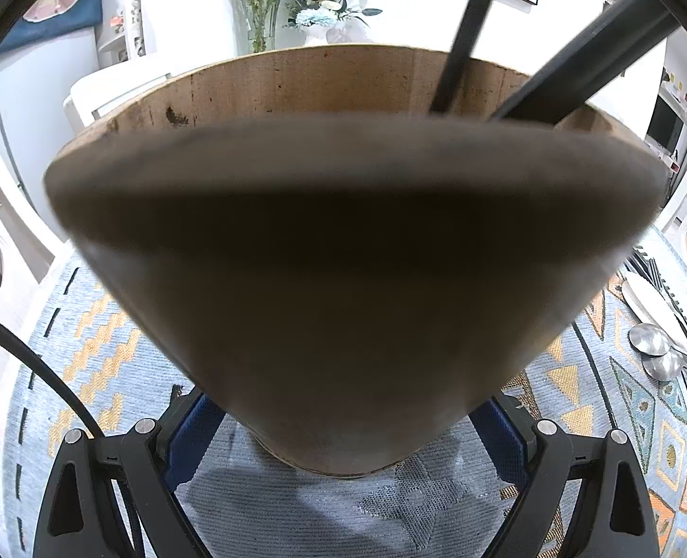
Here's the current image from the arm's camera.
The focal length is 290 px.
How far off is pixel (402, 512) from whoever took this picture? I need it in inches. Approximately 3.4 in.
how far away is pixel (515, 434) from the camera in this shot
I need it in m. About 0.064 m.
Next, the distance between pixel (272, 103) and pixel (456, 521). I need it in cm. I'd say 16.0 cm.
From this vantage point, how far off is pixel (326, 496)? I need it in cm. 9.2 cm or so.
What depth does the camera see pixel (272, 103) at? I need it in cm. It's 6.8 cm away.
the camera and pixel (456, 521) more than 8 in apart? no
